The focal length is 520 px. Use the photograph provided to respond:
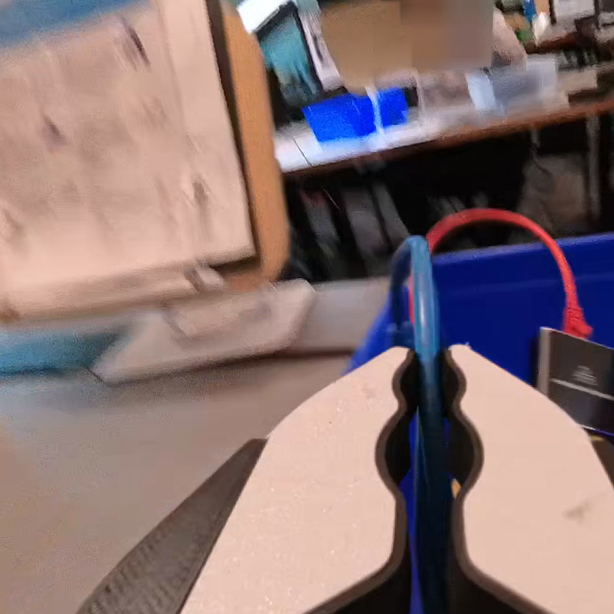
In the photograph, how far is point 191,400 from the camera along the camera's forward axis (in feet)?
1.679

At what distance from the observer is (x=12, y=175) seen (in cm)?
57.3

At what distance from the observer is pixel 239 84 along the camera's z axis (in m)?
0.481

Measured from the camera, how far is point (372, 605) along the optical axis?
0.064 m

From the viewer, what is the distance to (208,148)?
49.1 centimetres

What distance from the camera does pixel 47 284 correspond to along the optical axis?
0.547 m

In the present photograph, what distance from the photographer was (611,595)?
0.181 feet

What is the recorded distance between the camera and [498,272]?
0.345m
